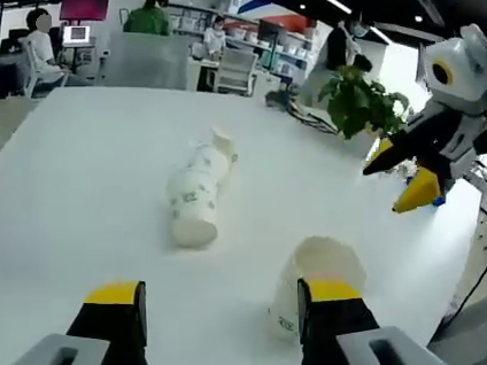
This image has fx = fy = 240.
**Longest visible extent of the paper cup near x=193, y=189 in cm? Answer in JSON.**
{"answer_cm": 10.3}

**With the gripper opened to 4 centimetres, will the paper cup near x=193, y=189 fit between the fingers? Answer in JSON.**
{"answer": false}

**Estimate how far from the lens the potted plant near x=361, y=109 is. In cm, please. Answer in JSON.**
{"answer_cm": 69.7}

